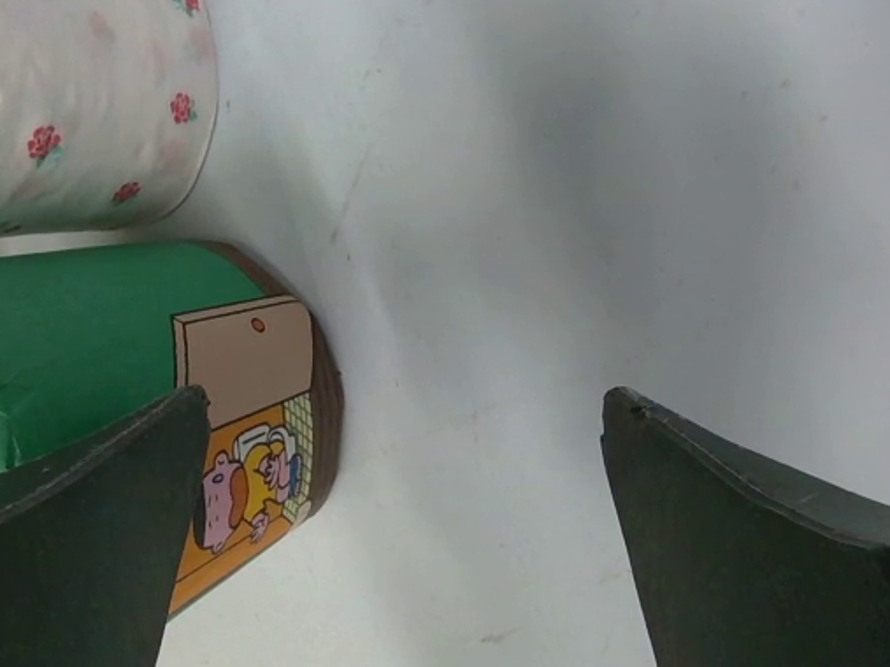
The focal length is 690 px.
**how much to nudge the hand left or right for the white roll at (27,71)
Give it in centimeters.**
left by 9.0 cm

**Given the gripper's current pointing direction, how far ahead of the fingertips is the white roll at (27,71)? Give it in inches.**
2.7 in

